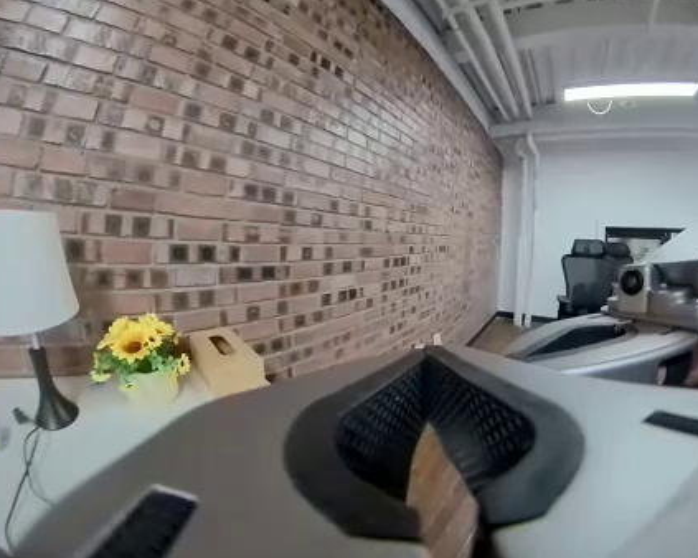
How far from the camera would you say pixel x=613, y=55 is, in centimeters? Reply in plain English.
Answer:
From the lens, pixel x=613, y=55 is about 76.1 cm away.
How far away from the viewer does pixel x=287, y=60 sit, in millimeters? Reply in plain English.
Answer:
The range from the camera to pixel x=287, y=60 is 657 mm.
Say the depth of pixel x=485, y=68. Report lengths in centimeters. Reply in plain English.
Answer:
In camera coordinates, pixel x=485, y=68 has a depth of 132.4 cm.
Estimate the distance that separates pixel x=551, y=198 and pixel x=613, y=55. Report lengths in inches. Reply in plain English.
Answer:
A straight line from pixel x=551, y=198 to pixel x=613, y=55 would be 71.2 in long.
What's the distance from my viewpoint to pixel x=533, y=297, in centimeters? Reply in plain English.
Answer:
In this image, the depth of pixel x=533, y=297 is roughly 257.1 cm.
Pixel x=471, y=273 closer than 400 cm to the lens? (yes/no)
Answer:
yes
